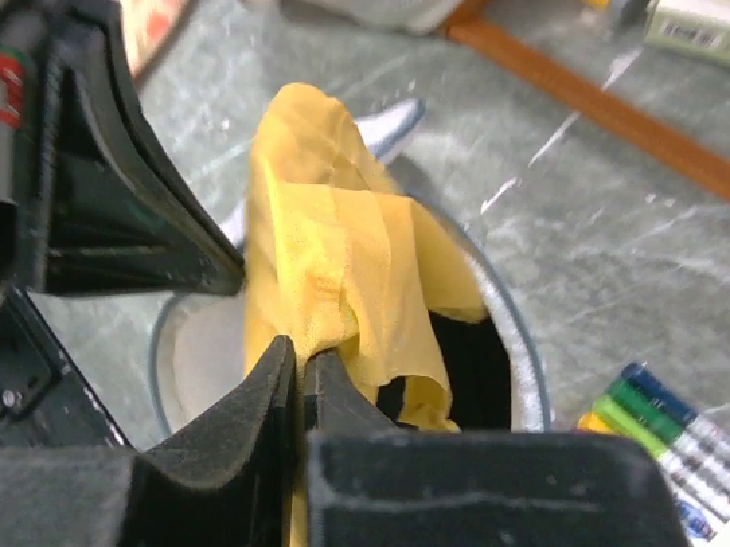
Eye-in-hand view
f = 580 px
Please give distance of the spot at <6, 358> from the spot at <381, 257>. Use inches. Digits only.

15.9

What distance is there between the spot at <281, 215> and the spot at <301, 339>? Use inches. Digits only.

1.5

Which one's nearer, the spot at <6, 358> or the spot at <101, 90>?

spot at <101, 90>

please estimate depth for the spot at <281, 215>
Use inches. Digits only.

6.0

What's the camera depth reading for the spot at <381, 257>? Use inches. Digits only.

6.1

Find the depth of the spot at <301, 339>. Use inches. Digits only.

5.2

